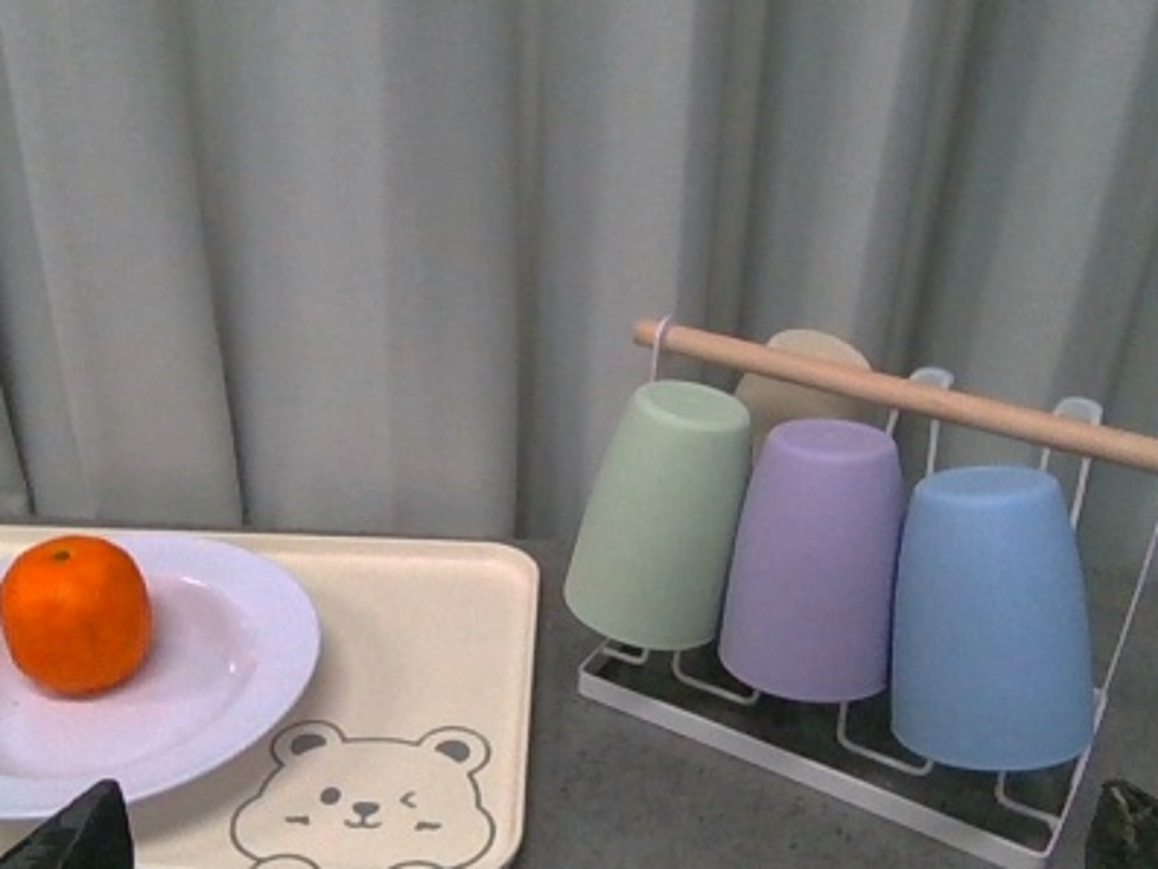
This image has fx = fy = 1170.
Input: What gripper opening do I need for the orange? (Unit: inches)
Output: I'd say 2.7 inches.
